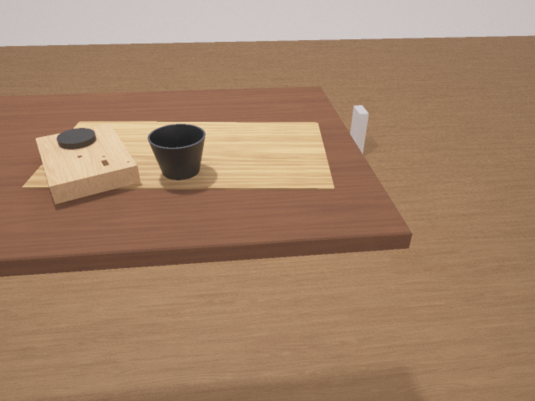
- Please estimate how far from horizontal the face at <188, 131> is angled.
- About 77°
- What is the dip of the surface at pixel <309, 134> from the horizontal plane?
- About 0°
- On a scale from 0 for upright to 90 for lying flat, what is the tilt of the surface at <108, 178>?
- About 0°
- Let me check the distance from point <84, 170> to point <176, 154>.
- About 128 millimeters
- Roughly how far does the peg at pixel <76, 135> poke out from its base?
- About 9 millimeters
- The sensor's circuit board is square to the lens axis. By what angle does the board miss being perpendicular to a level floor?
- About 34°
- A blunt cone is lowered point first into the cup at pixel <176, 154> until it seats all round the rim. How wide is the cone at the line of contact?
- About 75 millimeters
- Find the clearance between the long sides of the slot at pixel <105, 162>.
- About 8 millimeters
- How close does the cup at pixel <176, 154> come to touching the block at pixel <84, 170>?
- About 27 millimeters
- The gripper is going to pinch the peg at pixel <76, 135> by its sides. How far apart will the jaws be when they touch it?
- About 55 millimeters
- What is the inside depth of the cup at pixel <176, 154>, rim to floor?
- About 55 millimeters
